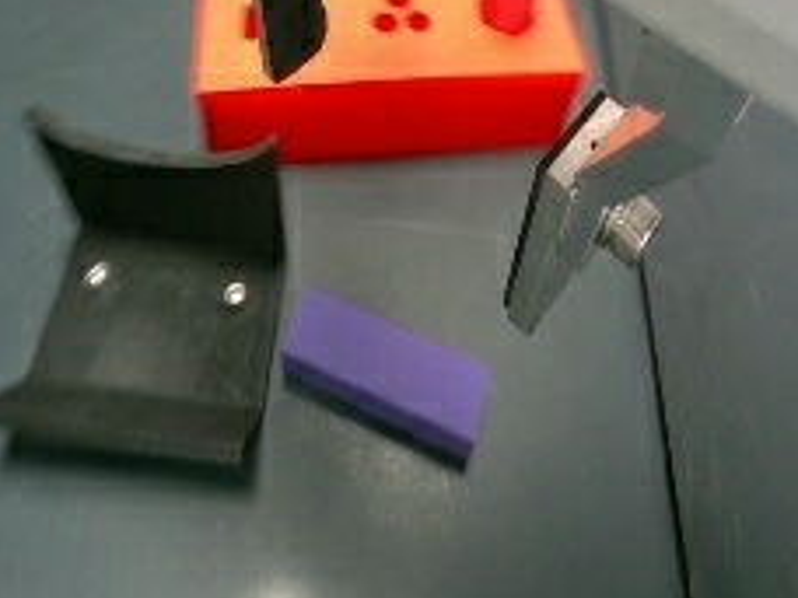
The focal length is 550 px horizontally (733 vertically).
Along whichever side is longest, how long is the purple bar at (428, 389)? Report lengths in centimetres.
approximately 9.7 centimetres
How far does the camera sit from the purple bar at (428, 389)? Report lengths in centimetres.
approximately 26.4 centimetres
